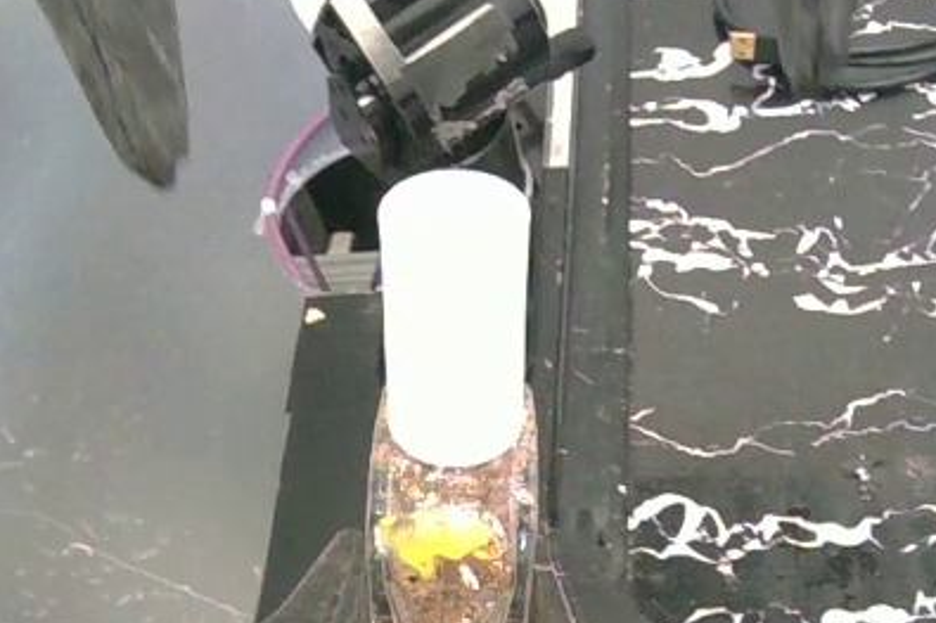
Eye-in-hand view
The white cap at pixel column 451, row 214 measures 14 mm across.
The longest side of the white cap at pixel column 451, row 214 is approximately 32 mm.
